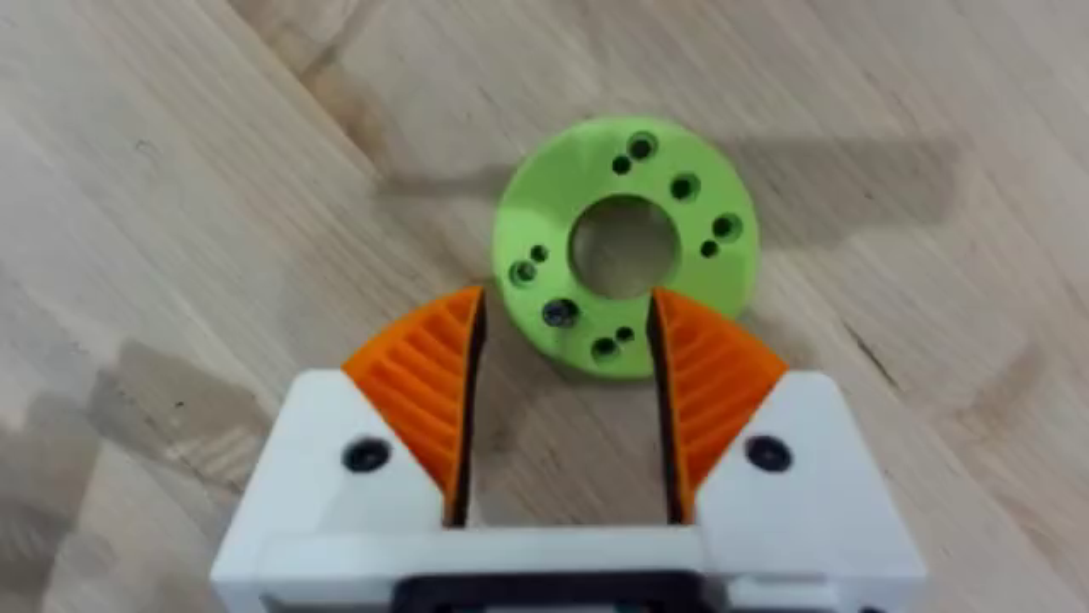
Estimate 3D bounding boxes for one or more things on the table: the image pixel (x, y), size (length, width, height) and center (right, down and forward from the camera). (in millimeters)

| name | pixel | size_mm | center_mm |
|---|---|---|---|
| green ring | [710, 210] | [85, 80, 20] | [26, -22, 214] |

